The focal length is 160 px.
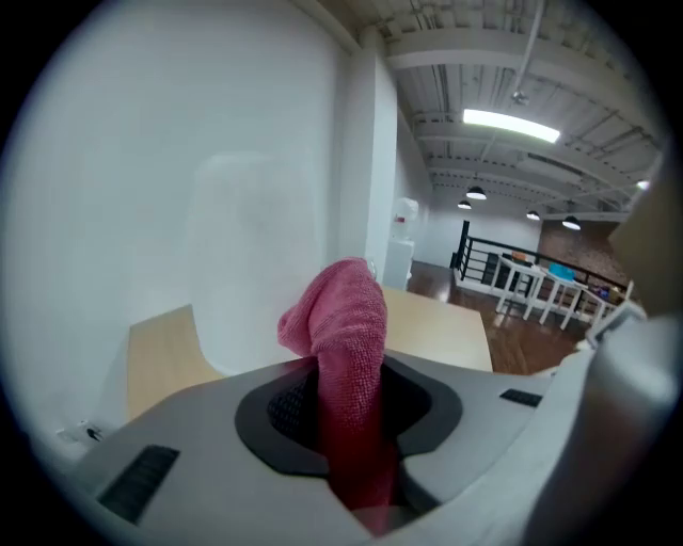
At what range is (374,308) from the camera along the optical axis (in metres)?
0.10

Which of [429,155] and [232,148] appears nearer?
[232,148]

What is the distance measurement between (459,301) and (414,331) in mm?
2581

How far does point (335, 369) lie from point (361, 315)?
3.5 cm

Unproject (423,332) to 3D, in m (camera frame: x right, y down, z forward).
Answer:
(0.278, 0.225, 0.513)

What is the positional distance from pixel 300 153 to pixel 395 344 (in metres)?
1.09

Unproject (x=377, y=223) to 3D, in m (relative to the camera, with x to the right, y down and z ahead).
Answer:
(0.283, -0.388, 1.333)

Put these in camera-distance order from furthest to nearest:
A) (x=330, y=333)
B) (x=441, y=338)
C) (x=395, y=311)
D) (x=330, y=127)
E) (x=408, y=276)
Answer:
(x=408, y=276) → (x=330, y=127) → (x=395, y=311) → (x=441, y=338) → (x=330, y=333)

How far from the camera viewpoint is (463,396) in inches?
1.67

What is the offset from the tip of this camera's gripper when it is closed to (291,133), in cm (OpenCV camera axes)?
(-30.7, -82.6, 62.6)

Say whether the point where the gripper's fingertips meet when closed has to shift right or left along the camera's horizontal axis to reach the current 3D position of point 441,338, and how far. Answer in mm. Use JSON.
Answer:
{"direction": "right", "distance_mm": 326}

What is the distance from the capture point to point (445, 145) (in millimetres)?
3041

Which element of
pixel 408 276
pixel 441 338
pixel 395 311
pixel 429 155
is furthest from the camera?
pixel 429 155

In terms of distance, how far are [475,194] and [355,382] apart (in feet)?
17.46

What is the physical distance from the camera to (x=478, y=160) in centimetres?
317.6

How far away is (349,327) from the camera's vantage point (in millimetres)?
91

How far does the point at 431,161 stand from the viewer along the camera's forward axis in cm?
396.2

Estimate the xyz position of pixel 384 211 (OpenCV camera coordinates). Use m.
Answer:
(0.380, -0.536, 1.438)

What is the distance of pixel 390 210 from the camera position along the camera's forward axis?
5.084 feet

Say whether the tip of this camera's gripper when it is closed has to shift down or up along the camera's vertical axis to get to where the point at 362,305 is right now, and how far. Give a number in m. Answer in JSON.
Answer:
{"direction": "up", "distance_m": 0.030}

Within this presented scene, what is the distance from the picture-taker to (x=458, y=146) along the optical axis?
288.3cm

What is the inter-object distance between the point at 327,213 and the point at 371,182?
0.41 m

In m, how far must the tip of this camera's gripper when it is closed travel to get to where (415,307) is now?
0.65

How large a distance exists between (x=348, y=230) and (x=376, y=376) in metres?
1.26

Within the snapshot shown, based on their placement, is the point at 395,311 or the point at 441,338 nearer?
the point at 441,338

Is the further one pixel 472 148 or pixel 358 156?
pixel 472 148

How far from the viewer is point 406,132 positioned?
253.1cm
